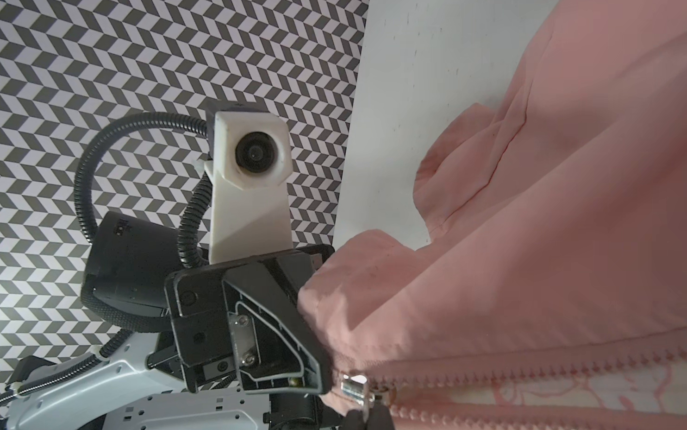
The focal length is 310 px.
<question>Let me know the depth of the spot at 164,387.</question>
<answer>about 0.295 metres</answer>
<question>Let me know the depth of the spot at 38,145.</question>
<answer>about 0.547 metres</answer>
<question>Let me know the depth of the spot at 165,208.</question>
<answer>about 0.630 metres</answer>
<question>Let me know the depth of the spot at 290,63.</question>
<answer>about 0.672 metres</answer>
